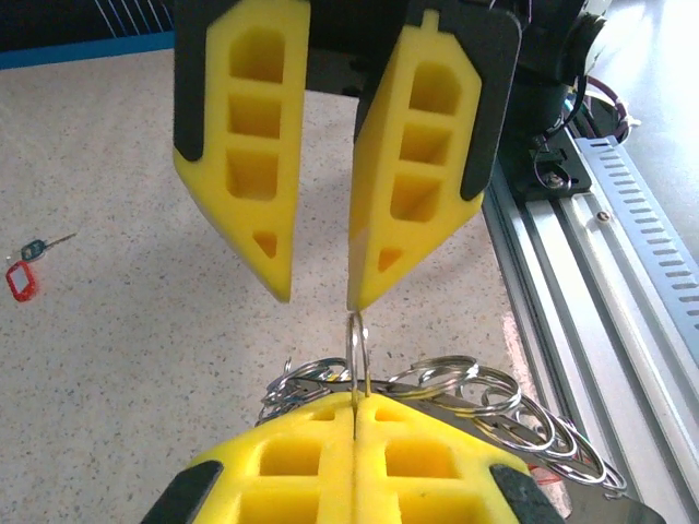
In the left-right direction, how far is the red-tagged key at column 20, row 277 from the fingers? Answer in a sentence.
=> Measured sideways from the fingers, the position of the red-tagged key at column 20, row 277 is 0.309 metres left.
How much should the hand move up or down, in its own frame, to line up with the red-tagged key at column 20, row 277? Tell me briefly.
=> You'd move 0.116 metres down.
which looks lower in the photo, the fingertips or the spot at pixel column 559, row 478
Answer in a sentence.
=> The spot at pixel column 559, row 478 is lower in the photo.
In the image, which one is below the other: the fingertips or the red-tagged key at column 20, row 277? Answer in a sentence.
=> In the image, the fingertips are below the red-tagged key at column 20, row 277.
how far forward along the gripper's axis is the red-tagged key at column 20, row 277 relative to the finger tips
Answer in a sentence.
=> Ignoring sideways offset, the red-tagged key at column 20, row 277 is ahead of the fingertips along the approach axis by 0.265 metres.
